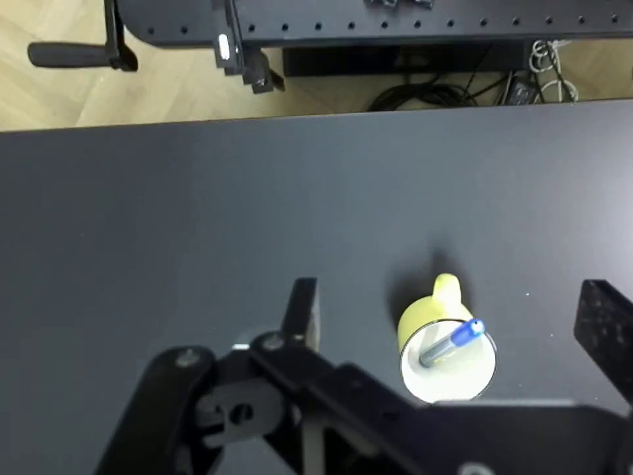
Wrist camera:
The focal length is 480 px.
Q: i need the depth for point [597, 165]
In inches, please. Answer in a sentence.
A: Measured from the camera, point [597, 165] is 19.4 in away.
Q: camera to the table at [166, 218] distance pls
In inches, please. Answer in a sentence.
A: The camera sees the table at [166, 218] at a depth of 21.3 in.
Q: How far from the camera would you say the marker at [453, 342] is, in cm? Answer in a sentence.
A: Along the camera's viewing axis, the marker at [453, 342] is 44.9 cm out.
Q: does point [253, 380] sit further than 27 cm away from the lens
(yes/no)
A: No.
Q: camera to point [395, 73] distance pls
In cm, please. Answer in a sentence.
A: The range from the camera to point [395, 73] is 126.1 cm.
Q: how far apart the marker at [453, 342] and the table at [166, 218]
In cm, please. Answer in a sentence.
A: Measured in 3D, the distance from the marker at [453, 342] to the table at [166, 218] is 32.9 cm.
